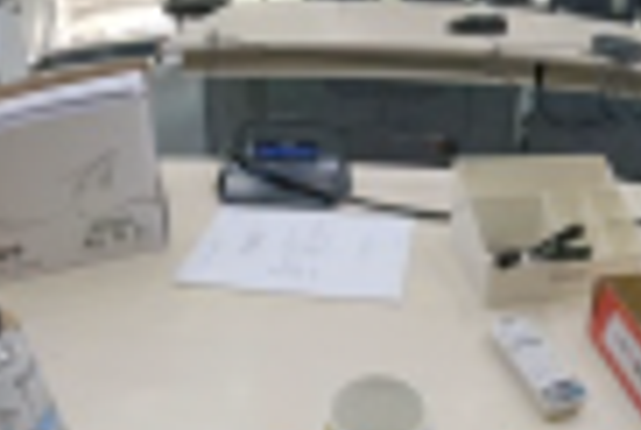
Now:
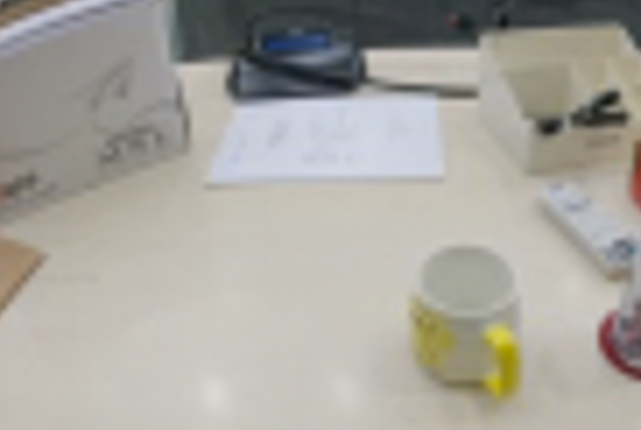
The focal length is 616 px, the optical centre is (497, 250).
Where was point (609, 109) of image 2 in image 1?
[573, 243]
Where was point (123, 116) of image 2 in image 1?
[105, 205]
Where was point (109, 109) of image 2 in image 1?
[93, 196]
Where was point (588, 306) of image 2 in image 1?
out of view
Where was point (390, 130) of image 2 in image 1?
[361, 248]
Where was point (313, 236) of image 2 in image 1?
[262, 346]
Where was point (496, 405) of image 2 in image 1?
out of view
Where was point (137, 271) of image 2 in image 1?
[96, 355]
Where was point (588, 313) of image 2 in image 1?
out of view
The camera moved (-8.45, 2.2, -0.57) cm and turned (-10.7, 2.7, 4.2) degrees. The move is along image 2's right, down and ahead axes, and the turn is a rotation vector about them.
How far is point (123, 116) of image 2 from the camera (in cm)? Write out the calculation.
In image 1: (105, 205)
Lens distortion: too large to triangulate
Depth ≈ 64.0 cm
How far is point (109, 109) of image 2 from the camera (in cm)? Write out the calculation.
In image 1: (93, 196)
Lens distortion: too large to triangulate
Depth ≈ 62.2 cm
